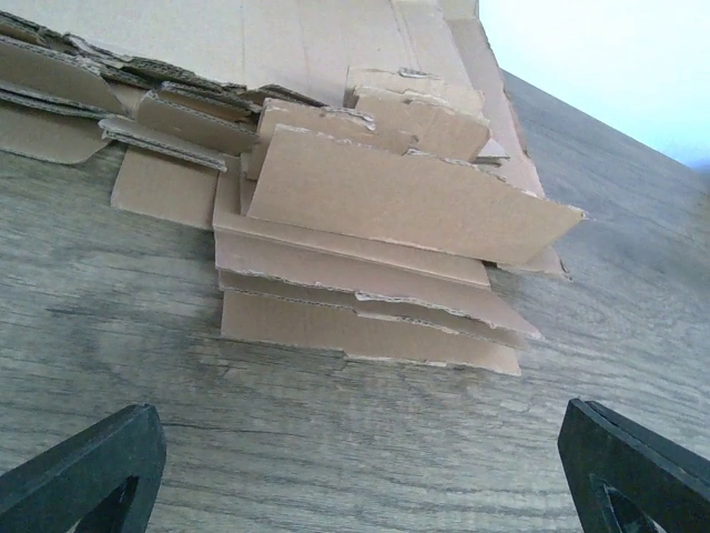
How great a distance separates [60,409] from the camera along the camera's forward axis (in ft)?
0.548

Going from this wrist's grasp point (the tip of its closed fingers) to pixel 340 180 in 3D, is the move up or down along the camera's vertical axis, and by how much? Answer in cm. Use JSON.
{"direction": "up", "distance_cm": 7.7}

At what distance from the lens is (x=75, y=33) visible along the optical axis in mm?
227

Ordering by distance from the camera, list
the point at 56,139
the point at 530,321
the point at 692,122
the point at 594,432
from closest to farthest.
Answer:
the point at 594,432, the point at 56,139, the point at 530,321, the point at 692,122

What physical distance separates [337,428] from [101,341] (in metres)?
0.113

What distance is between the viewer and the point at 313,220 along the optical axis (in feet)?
0.743

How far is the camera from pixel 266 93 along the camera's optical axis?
0.751 ft

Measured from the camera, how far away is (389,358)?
0.218m

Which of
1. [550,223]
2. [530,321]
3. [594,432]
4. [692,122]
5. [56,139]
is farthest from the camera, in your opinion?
[692,122]

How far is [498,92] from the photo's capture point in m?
0.398

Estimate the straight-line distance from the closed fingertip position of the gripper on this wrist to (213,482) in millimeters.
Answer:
114

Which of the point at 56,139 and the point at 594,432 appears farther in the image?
the point at 56,139

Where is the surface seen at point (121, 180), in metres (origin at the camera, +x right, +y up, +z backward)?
(-0.121, 0.046, -0.219)

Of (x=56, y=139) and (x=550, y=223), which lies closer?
(x=56, y=139)

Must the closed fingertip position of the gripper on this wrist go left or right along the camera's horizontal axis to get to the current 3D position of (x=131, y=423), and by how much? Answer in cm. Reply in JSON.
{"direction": "left", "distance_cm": 4.5}

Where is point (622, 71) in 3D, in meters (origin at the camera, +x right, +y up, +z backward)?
(0.337, 0.254, -0.550)

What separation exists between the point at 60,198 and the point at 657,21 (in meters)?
0.622

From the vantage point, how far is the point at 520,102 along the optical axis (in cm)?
49.6

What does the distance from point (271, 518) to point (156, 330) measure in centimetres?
9.6

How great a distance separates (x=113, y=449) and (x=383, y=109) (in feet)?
0.658

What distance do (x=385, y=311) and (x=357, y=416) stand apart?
62 mm

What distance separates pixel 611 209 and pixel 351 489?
410 millimetres

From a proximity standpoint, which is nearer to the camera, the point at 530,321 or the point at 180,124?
the point at 180,124

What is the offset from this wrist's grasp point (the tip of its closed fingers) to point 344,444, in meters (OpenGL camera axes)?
(-0.008, -0.049, -0.113)

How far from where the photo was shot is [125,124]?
209mm

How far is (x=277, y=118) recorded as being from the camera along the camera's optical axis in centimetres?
21.1

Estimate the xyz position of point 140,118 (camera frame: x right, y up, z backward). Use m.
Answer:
(-0.109, 0.075, -0.213)
